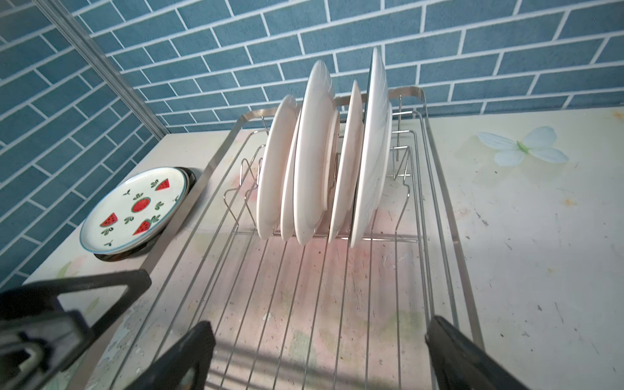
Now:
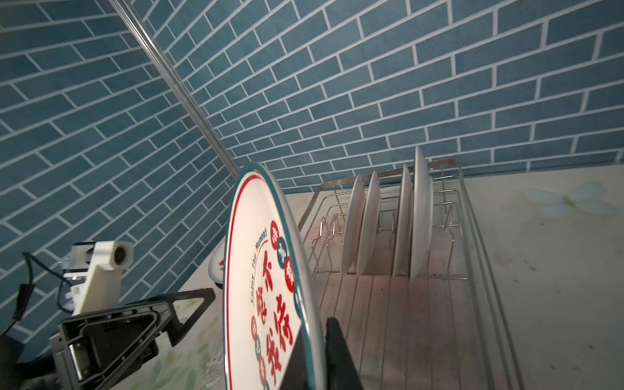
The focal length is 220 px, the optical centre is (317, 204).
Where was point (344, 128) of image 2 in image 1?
[278, 35]
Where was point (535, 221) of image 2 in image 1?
[488, 169]
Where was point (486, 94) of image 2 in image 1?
[462, 0]
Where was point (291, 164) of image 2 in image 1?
[208, 87]
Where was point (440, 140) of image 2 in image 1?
[398, 65]
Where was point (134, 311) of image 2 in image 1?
moved
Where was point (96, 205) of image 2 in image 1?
out of view
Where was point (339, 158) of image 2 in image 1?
[273, 82]
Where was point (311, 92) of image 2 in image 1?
out of view
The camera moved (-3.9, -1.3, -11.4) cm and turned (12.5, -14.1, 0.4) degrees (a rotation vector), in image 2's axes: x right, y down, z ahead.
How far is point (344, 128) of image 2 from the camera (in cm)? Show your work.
In image 1: (278, 35)
Lens distortion: small, but non-square pixels can throw off triangulation
Depth by eye ≈ 61.1 cm
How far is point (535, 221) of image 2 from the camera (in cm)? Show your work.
In image 1: (488, 169)
Lens distortion: small
With the camera's turn undone = (488, 169) rotated by (-12.5, 14.1, -0.4) degrees = (594, 213)
Shift in x = 594 - 535 = 59 px
Pixels from centre = 594 - 317 = 277 px
Depth = (focal length · move right - pixels from centre · move ahead) / shift = (220 · (-3.9) - 277 · (-11.4)) / 59 = (-858 - (-3157.8)) / 59 = 2299.8 / 59 = 39.0 cm
